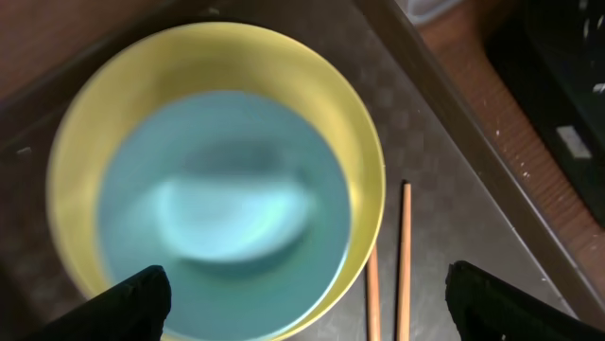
Need the left-right offset of the light blue bowl at (225, 207) wrt the fingertips.
Left: 4.9 centimetres.

Camera view: the yellow plate at (196, 58) left or right of the gripper?
Left.

if the hand moves 30 centimetres straight ahead, does it still fall short of the yellow plate at (196, 58)
No.

Operator here: in the gripper camera, should I jog up or down to aim at the yellow plate at (196, 58)?
Up.

In the direction the gripper is pointing, how far off is the light blue bowl at (225, 207)?
9.1 centimetres.

